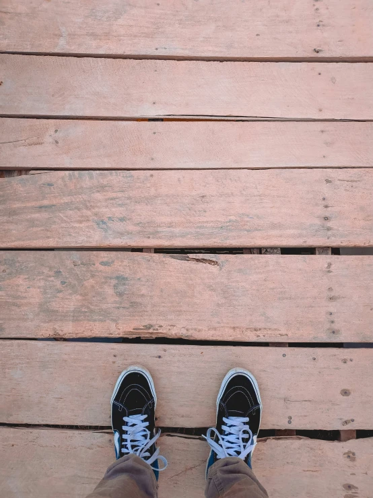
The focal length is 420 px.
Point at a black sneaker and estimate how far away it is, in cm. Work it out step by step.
Location: (135, 416)
Edge pixels: (128, 366), (157, 478)
Span in pixels = √((157 - 128)² + (478 - 366)²) = 116 px
True span ≈ 25.7 cm
Distance = focal length · true span / span in pixels = 420 · 25.7 / 116 = 93.1 cm
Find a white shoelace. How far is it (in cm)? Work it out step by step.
Location: (141, 440)
Edge pixels: (126, 416), (159, 470)
Span in pixels = √((159 - 126)² + (470 - 416)²) = 63 px
True span ≈ 13.9 cm
Distance = focal length · true span / span in pixels = 420 · 13.9 / 63 = 92.7 cm
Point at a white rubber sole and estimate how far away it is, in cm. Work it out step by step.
Location: (131, 371)
Edge pixels: (118, 379), (153, 382)
Span in pixels = √((153 - 118)² + (382 - 379)²) = 35 px
True span ≈ 8.0 cm
Distance = focal length · true span / span in pixels = 420 · 8.0 / 35 = 96.0 cm
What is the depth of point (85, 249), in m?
0.982
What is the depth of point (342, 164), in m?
0.975
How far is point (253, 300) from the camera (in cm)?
95.0
